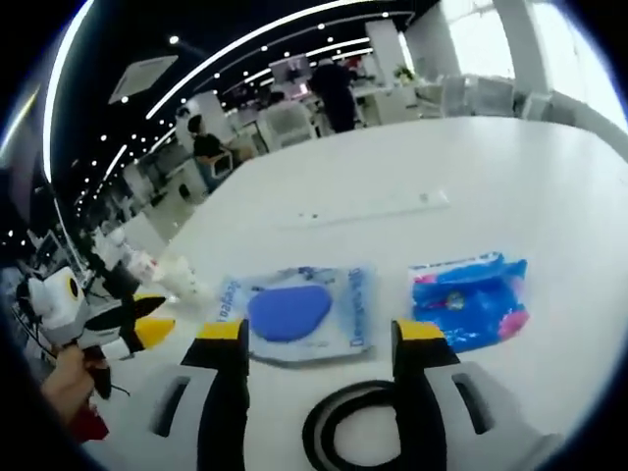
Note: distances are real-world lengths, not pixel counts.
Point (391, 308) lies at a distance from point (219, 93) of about 5.85 m.
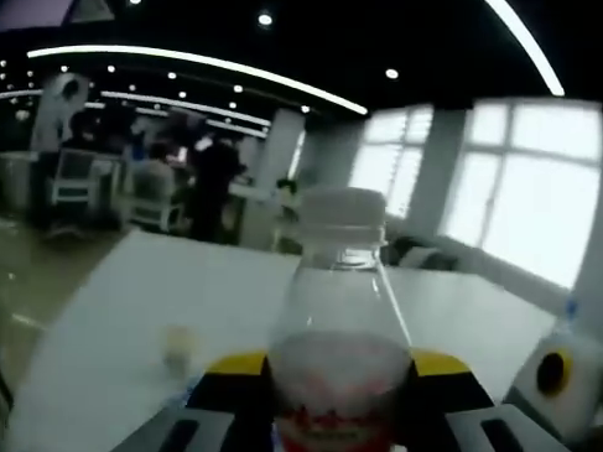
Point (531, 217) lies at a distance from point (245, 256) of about 2.44 m.
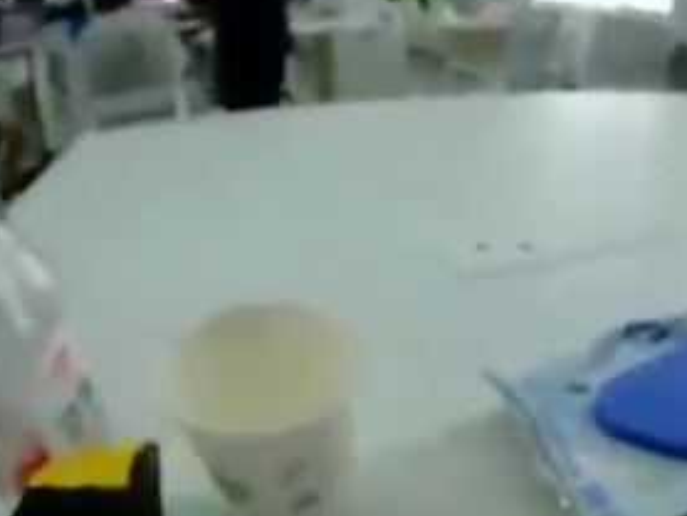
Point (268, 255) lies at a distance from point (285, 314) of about 0.22 m.
